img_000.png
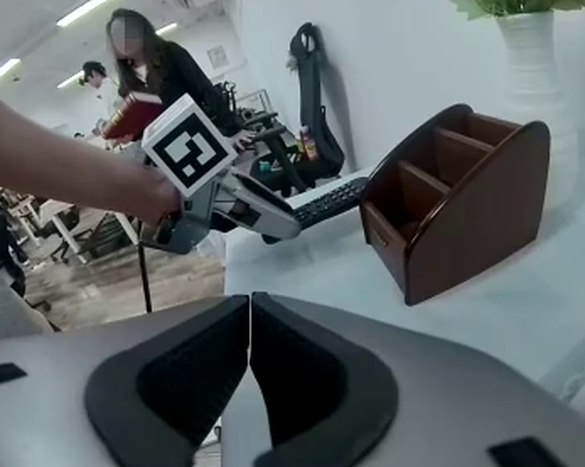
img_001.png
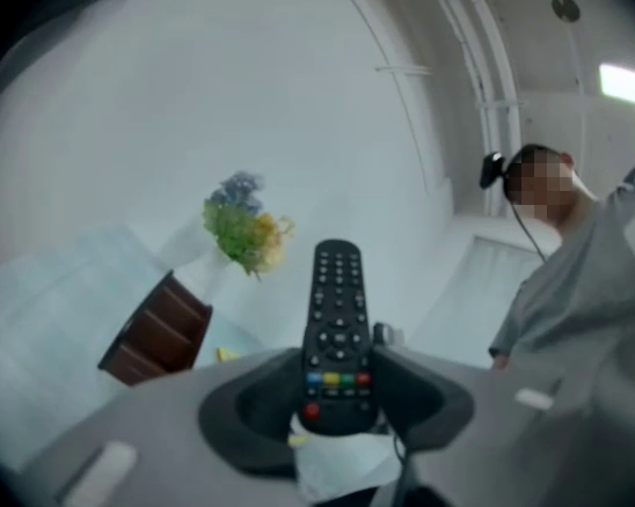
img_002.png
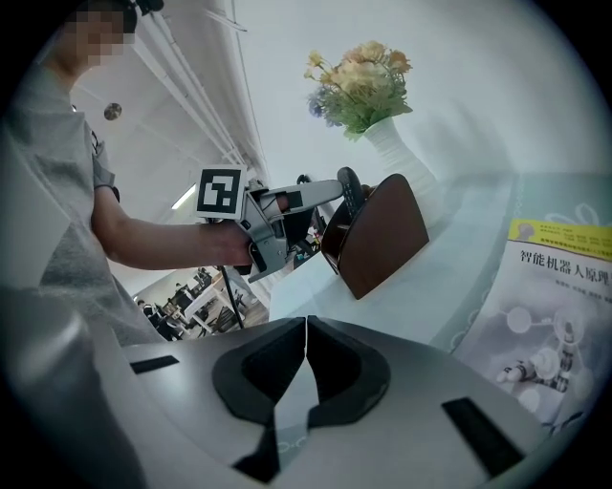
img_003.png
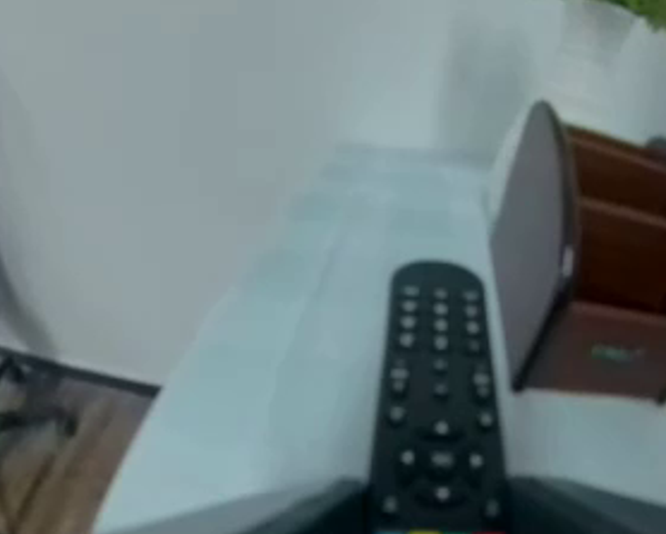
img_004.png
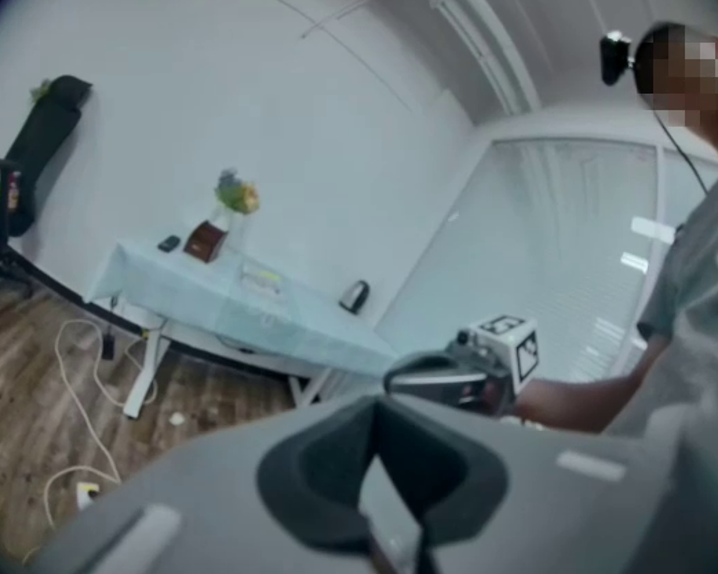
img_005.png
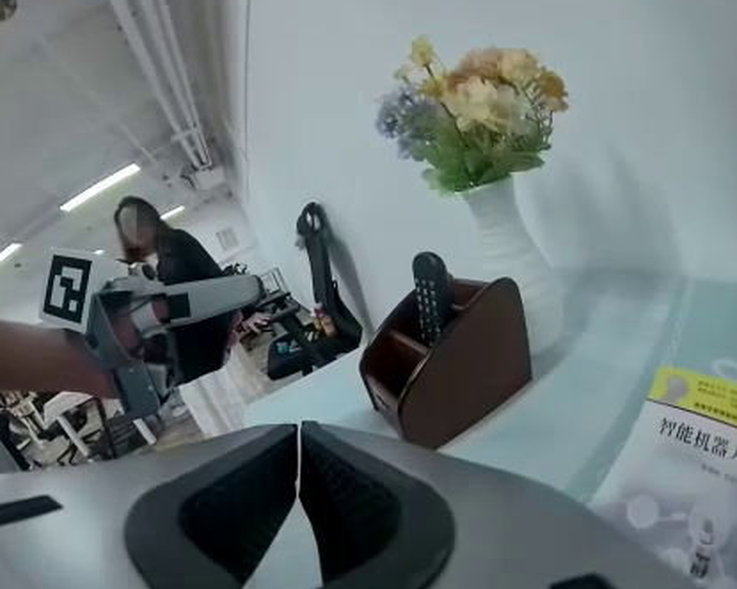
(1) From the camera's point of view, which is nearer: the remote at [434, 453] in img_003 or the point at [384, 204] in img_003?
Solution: remote at [434, 453] in img_003
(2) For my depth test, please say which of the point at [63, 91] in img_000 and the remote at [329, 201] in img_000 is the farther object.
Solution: point at [63, 91] in img_000
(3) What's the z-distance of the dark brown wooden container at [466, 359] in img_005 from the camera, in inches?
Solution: 9.2
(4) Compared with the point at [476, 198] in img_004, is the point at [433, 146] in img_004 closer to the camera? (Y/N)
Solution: N
